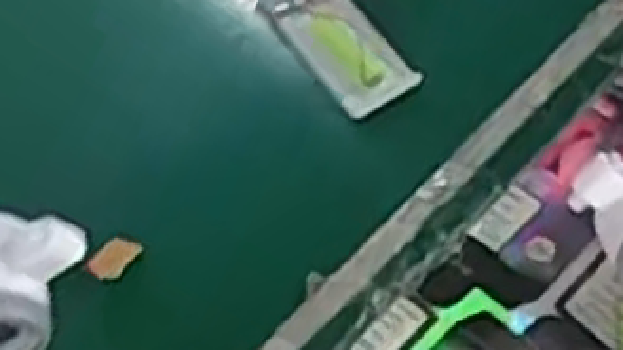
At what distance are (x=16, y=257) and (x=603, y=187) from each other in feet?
0.831

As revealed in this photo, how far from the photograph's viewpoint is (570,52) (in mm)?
686

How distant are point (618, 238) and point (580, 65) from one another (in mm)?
133

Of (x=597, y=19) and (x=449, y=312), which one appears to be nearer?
(x=449, y=312)

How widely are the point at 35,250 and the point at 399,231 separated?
0.166 meters

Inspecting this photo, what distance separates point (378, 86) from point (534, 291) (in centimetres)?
13.9

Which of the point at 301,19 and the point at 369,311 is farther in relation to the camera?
the point at 301,19

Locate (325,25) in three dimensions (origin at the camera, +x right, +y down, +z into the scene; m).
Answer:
(0.007, -0.078, 0.699)

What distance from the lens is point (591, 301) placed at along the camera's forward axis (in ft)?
2.004

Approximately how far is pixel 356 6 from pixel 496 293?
0.190 metres

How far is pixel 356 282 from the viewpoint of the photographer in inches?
24.67

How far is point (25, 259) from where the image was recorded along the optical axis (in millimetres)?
591

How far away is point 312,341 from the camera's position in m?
0.607

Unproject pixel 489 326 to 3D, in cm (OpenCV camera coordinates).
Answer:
(8.0, 6.8, 60.5)

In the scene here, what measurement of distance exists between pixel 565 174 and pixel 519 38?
0.799 ft

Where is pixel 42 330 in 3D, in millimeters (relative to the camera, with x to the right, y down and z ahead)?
(-117, 67, 605)

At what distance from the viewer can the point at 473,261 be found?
619mm

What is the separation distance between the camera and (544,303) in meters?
0.611

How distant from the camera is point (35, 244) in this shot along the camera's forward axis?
592 millimetres

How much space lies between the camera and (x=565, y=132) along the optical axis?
65.2 cm
